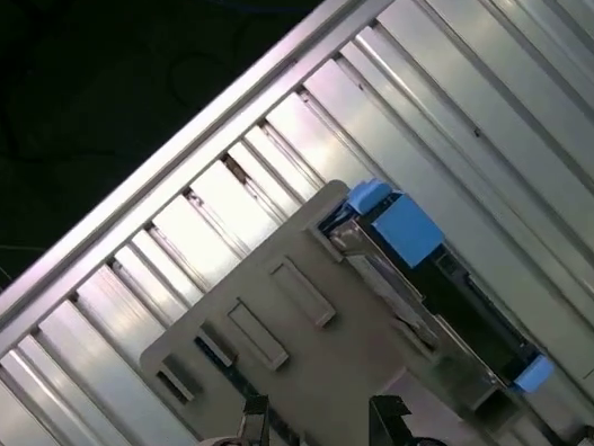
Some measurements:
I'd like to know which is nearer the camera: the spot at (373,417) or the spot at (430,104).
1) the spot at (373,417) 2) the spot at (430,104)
1

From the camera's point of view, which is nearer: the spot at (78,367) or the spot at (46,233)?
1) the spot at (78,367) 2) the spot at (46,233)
1

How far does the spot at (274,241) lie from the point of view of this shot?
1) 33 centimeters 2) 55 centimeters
1

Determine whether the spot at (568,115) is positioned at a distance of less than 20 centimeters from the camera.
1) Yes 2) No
2

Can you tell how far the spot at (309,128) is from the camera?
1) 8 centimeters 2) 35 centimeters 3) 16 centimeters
2

